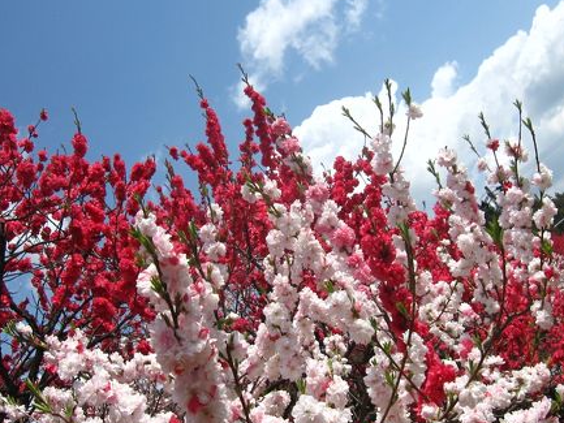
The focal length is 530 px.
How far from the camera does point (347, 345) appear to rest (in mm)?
5778

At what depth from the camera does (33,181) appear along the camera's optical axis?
7.20 metres

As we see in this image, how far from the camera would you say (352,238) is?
16.0ft

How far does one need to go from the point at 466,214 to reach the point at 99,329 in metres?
4.54

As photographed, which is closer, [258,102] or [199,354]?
[199,354]

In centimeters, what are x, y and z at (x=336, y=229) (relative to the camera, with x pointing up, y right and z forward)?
(-17, 51, 493)

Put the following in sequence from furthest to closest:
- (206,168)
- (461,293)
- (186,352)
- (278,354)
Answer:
(206,168) → (461,293) → (278,354) → (186,352)

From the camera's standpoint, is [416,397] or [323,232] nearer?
[416,397]

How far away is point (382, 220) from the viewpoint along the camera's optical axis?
6.08 m

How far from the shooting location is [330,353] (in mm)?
4052

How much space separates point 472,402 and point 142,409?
2.13 meters

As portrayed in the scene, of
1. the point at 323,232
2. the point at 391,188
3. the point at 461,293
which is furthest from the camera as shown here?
the point at 461,293

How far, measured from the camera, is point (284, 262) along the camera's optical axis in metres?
5.04

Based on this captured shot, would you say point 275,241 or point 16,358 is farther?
point 16,358

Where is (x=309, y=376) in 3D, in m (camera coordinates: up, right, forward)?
(-0.98, 0.16, 3.13)

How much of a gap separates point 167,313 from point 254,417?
1.36 m

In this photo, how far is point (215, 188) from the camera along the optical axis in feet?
30.1

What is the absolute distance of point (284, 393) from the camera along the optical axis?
12.9ft

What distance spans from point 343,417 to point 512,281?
436 centimetres

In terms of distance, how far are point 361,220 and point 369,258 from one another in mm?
3600

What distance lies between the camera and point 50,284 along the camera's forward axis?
8044mm

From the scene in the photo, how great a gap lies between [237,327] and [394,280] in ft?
9.84

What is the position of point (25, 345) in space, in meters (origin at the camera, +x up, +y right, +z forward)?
(-1.53, -2.93, 5.99)
